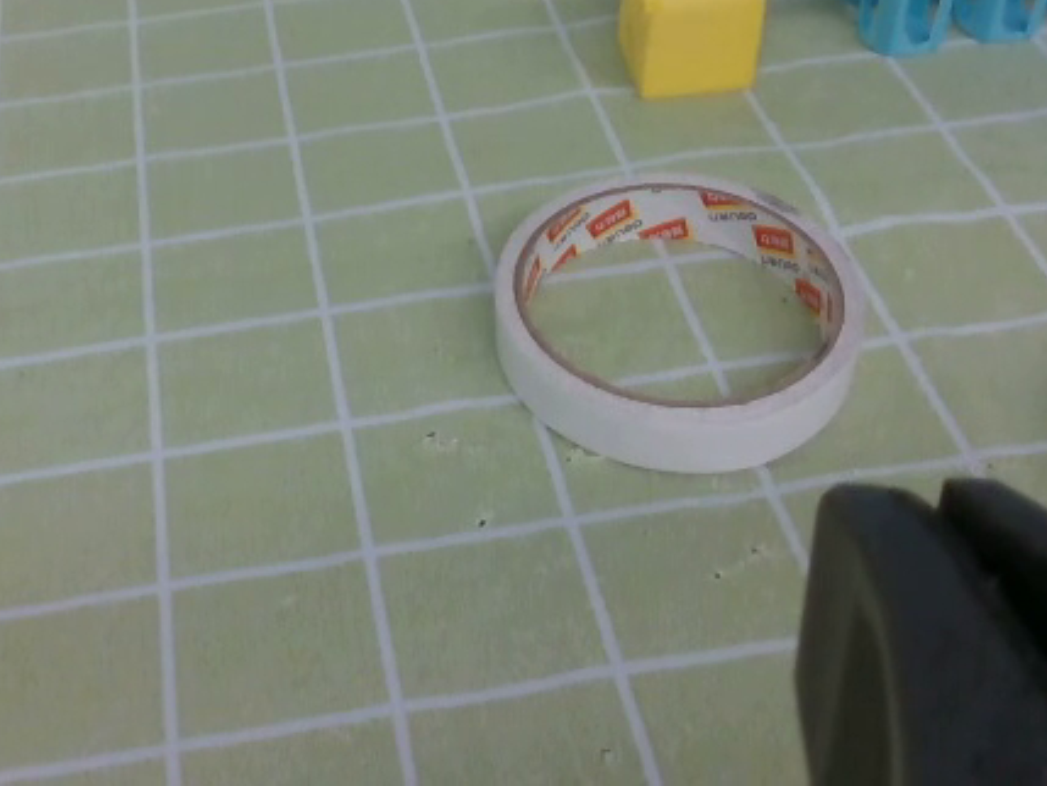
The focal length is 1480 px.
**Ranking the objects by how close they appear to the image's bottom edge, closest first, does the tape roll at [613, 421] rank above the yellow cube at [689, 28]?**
Yes

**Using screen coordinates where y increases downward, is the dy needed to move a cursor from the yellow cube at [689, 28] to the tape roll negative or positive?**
Positive

